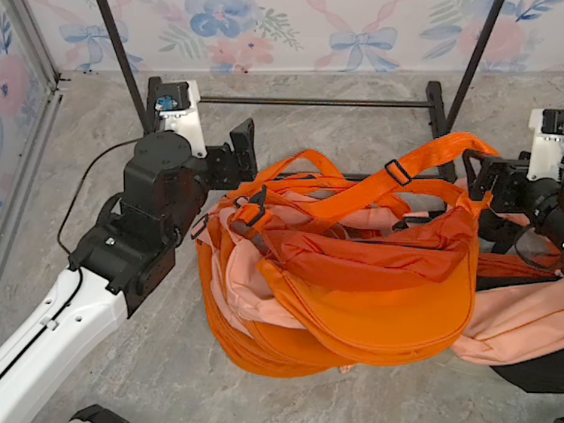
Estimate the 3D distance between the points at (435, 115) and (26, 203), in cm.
81.2
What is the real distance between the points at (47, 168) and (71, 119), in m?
0.12
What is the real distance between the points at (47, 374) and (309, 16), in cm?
85.9
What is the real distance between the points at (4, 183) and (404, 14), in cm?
86.6
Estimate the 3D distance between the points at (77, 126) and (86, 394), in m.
0.54
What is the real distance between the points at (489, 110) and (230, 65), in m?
0.57
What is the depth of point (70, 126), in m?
1.15
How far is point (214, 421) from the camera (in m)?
0.80
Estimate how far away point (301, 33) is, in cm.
119.7
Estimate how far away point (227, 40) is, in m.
1.21
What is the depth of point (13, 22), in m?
1.11
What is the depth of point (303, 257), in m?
0.74
